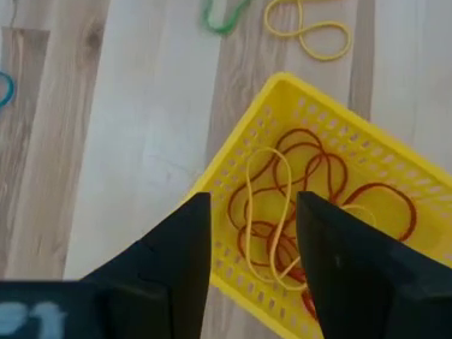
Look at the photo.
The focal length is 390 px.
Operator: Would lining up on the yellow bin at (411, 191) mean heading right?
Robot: Yes.
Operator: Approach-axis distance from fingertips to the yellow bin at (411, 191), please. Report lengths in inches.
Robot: 4.3in along the approach axis.
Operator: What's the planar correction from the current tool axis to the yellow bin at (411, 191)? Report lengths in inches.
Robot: It's 4.0in to the right and 2.0in down in the gripper's frame.
